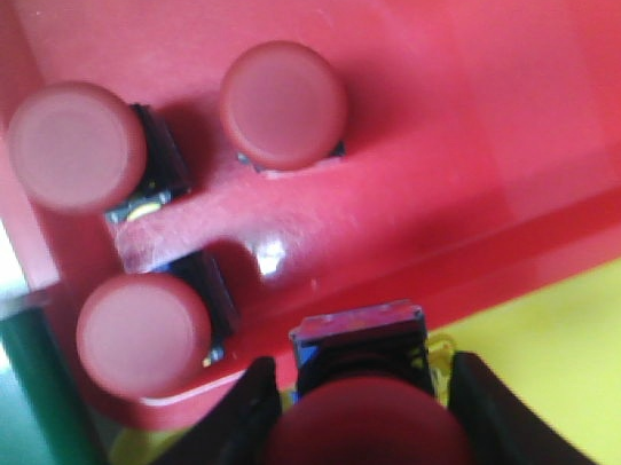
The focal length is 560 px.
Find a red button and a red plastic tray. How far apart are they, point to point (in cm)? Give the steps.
Red button: at (283, 95), depth ≈ 17.3 cm
Red plastic tray: at (541, 129), depth ≈ 25.8 cm
Difference in the image plane ≈ 10.5 cm
Depth difference = 25.8 - 17.3 = 8.5 cm
Distance = √(difference in the image plane² + depth difference²) = √(10.5² + 8.5²) = 13.5 cm
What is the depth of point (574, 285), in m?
0.27
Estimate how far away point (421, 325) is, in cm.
11.1
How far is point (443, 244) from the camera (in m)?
0.26
